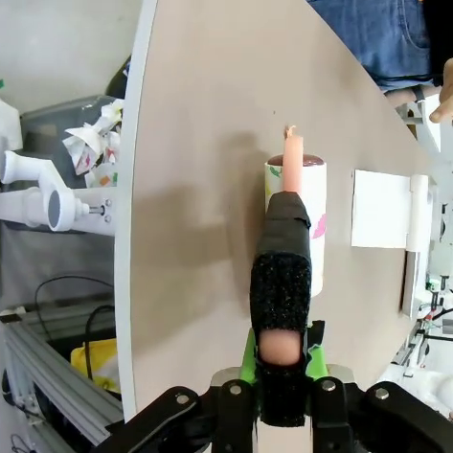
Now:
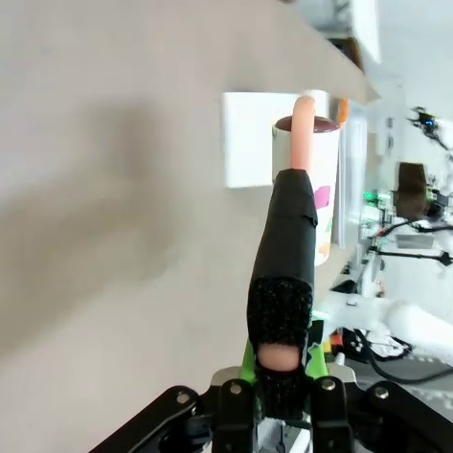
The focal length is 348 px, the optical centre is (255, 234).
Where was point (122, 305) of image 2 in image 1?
hidden
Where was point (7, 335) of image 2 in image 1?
[218, 328]
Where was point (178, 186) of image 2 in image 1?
[328, 238]
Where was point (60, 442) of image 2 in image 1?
hidden
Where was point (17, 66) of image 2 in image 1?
[259, 119]
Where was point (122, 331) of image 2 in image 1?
hidden
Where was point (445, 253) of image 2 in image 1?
out of view
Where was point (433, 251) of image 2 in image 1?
out of view
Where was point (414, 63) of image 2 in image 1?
out of view
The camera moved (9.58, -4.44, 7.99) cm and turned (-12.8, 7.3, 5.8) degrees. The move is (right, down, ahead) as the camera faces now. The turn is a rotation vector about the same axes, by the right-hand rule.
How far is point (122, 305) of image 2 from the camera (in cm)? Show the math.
In image 1: hidden, so can't triangulate
Depth ≈ 25.3 cm
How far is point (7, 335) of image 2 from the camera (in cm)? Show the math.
In image 1: (218, 328)
Lens distortion: too large to triangulate
Depth ≈ 16.4 cm
